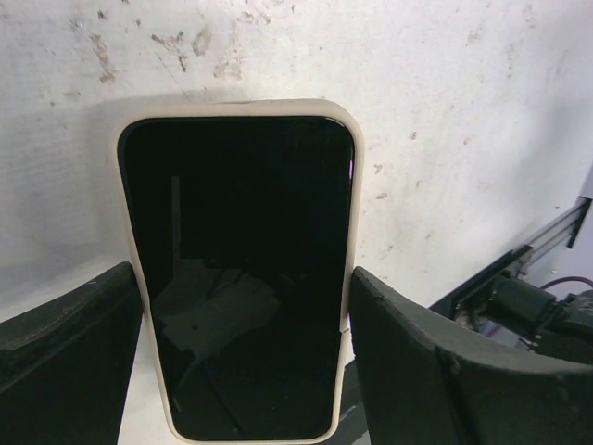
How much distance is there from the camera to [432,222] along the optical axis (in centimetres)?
34.9

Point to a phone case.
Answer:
(237, 108)

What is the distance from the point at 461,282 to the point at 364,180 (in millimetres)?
262

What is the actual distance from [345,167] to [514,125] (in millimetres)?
329

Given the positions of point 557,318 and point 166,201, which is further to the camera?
point 557,318

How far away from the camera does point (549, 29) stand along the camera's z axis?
13.81 inches

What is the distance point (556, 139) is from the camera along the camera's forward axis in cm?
47.7

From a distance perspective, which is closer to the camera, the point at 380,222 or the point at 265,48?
the point at 265,48

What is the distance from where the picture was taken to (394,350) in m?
0.096

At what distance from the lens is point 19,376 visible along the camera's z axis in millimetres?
67

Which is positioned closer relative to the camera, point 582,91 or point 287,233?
point 287,233

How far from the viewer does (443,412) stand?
7.1 cm

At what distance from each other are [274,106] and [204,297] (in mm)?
66

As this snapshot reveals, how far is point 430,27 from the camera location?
24.3cm

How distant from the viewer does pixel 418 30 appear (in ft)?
0.774

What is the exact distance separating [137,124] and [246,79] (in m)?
0.076

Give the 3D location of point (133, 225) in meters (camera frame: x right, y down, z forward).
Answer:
(-0.050, 0.001, 0.119)

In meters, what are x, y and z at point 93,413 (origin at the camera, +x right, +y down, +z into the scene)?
(-0.052, 0.049, 0.097)
